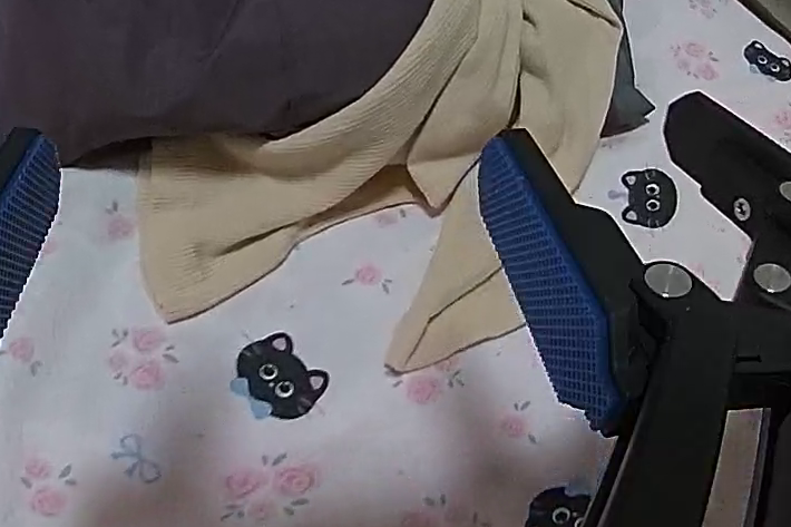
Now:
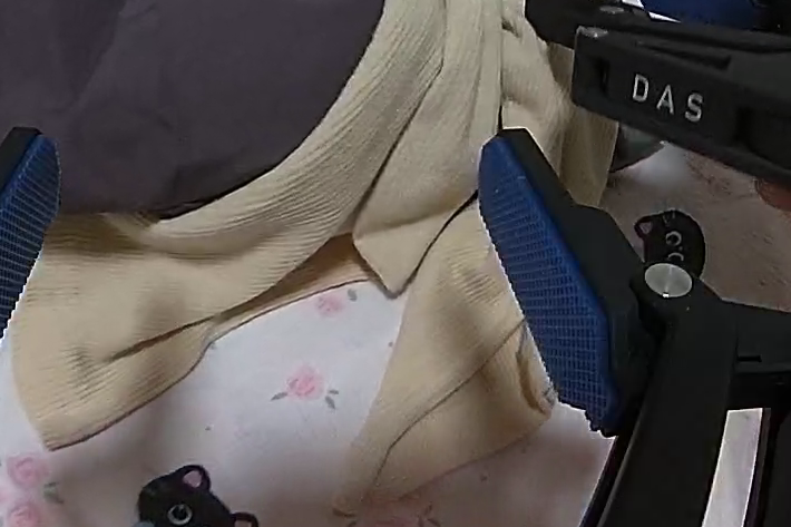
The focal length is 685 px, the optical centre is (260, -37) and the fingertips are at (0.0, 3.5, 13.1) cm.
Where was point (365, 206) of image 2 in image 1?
[416, 139]
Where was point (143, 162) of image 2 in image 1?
[266, 92]
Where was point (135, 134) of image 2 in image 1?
[261, 72]
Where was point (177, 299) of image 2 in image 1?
[272, 207]
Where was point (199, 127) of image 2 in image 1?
[306, 69]
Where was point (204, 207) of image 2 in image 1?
[299, 132]
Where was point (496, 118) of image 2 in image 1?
[515, 83]
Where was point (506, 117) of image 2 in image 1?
[522, 88]
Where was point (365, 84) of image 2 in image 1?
[419, 47]
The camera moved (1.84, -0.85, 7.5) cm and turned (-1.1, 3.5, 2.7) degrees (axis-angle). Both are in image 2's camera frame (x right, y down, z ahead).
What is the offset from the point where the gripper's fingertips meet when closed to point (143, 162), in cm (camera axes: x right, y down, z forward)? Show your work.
Match in image 1: (266, 92)
Lens distortion: small
With the camera's turn undone = (266, 92) rotated by (1.1, -3.5, -2.7) degrees = (230, 79)
Parallax in x = 230 - 143 = 87 px
Pixels from centre = 230 - 260 = -30 px
Depth = (focal length · move right - pixels from centre · move ahead) / parallax = (685 · 1.84 - (-30) · 7.5) / 87 = (1260.4 - (-225)) / 87 = 1485.4 / 87 = 17.1 cm
Right of the camera ≈ -3.0 cm
Down from the camera ≈ 5.1 cm
Offset = (right, down, depth) - fingertips = (-3.0, 5.1, 17.1) - (0.0, 3.5, 13.1) = (-3.0, 1.6, 4.0) cm
Would the fingertips close on that exact spot? no
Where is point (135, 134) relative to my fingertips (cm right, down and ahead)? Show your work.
Match in image 1: (261, 72)
Lens distortion: small
With the camera's turn undone = (261, 72) rotated by (1.1, -3.5, -2.7) degrees = (224, 60)
Parallax in x = 224 - 135 = 89 px
Pixels from centre = 224 - 260 = -36 px
Depth = (focal length · move right - pixels from centre · move ahead) / parallax = (685 · 1.84 - (-36) · 7.5) / 89 = (1260.4 - (-270)) / 89 = 1530.4 / 89 = 17.2 cm
Right of the camera ≈ -3.3 cm
Down from the camera ≈ 4.4 cm
Offset = (right, down, depth) - fingertips = (-3.3, 4.4, 17.2) - (0.0, 3.5, 13.1) = (-3.3, 0.9, 4.1) cm
Would the fingertips close on that exact spot? no
